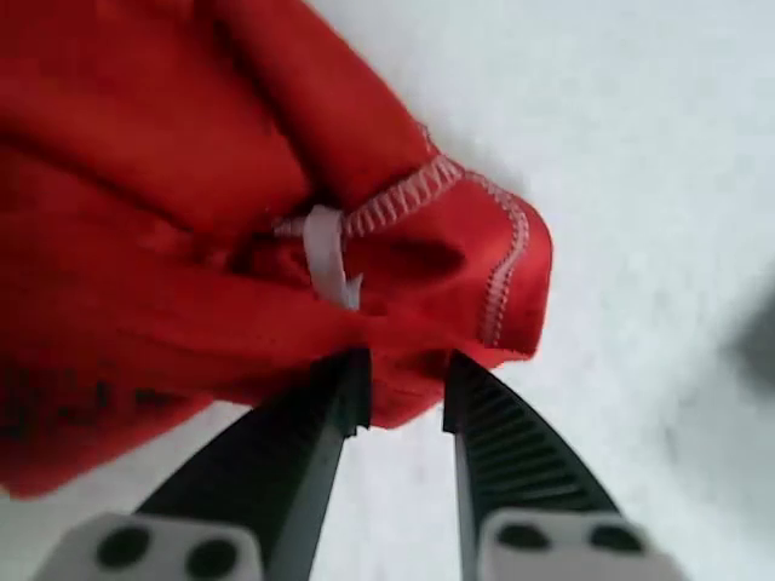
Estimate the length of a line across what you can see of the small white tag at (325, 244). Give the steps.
Physical size ≈ 2.4 cm
Endpoints: (314, 208), (345, 307)
Apparent size = sqrt((345 - 314)^2 + (307 - 208)^2) = 104 px
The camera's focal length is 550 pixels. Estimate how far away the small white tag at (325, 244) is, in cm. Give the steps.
Depth = focal length * physical size / apparent size = 550 * 2.4 / 104 = 12.7 cm
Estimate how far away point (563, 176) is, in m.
0.155
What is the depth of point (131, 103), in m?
0.119
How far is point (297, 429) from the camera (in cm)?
10.2
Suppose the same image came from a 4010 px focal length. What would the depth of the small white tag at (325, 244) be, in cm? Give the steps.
Depth = focal length * physical size / apparent size = 4010 * 2.4 / 104 = 92.5 cm
